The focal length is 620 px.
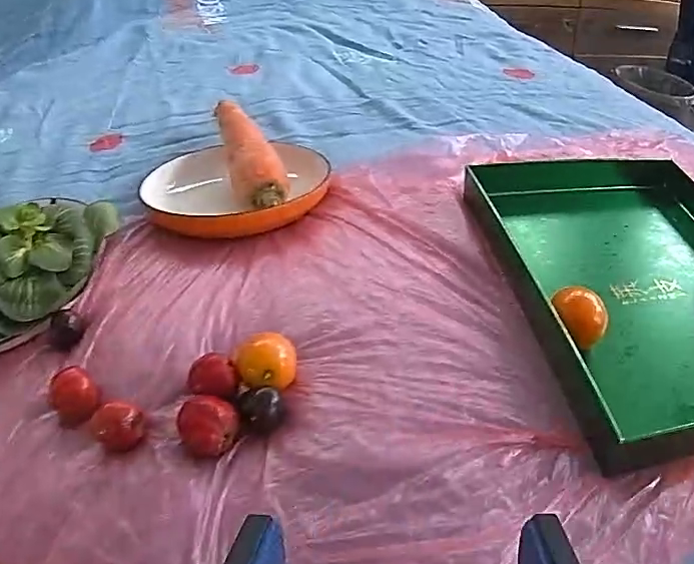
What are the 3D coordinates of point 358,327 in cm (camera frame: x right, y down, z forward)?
(0.7, 2.9, 40.1)

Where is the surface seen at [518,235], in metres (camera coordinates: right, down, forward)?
(0.139, -0.040, 0.492)

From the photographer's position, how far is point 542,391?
364mm

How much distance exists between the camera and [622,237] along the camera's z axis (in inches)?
19.26

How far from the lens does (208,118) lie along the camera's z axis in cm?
69.6

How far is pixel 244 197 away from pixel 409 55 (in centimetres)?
46.1

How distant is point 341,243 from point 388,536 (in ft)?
0.821

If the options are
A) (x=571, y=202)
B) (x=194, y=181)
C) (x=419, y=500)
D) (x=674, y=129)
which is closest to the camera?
(x=419, y=500)

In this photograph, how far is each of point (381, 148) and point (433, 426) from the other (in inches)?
13.77

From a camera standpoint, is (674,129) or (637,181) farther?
(674,129)

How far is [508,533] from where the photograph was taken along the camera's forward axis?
0.929 ft

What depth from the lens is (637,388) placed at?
36.2 centimetres

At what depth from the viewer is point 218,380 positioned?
0.358 m

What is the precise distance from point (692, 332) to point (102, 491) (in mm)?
411

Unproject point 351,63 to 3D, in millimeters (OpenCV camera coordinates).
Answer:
(2, -307, 827)

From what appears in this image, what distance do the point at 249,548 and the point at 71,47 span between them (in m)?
1.089

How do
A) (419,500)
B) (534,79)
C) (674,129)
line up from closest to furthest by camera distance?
(419,500)
(674,129)
(534,79)

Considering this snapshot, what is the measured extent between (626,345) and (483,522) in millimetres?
178

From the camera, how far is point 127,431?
33.6 cm

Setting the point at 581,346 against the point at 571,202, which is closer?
the point at 581,346

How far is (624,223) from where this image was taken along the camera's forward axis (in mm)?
506

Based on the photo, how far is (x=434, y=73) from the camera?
79.1 centimetres
